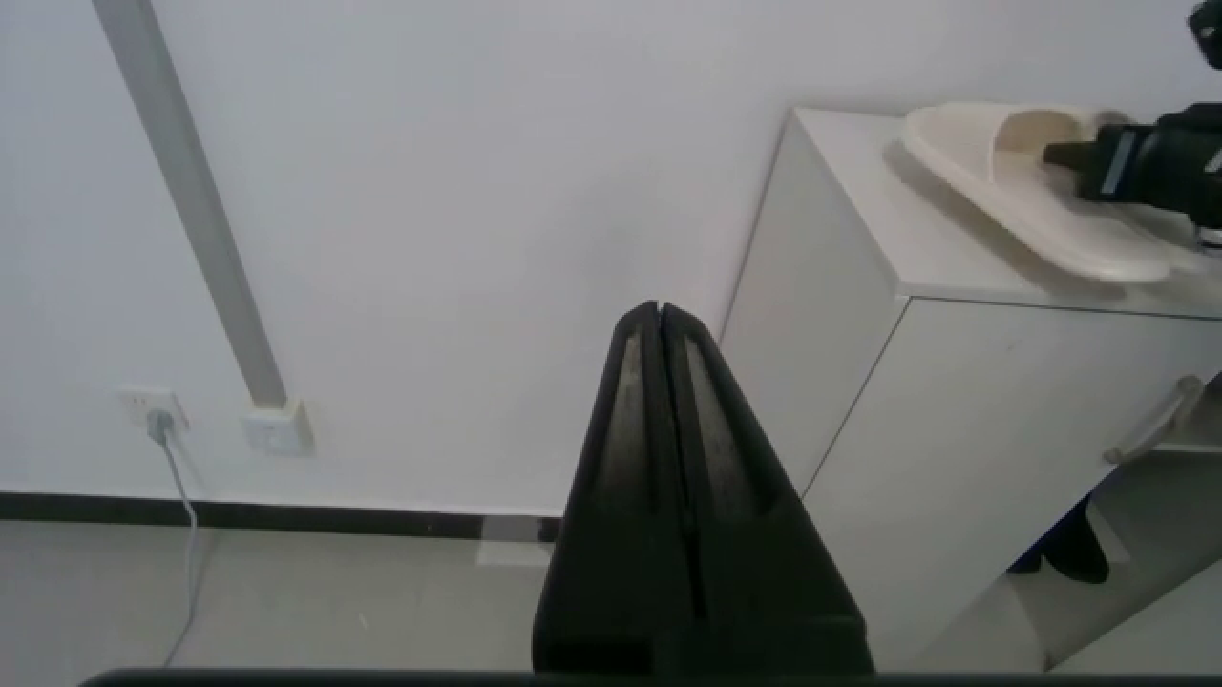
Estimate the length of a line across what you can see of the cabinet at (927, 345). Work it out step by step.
Physical span ≈ 32.2 cm
Edge pixels: (771, 180), (1073, 501)
Span in the image = √((1073 - 771)² + (501 - 180)²) = 441 px
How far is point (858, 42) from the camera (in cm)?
46.9
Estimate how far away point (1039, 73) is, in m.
0.488
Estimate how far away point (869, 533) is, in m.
0.458
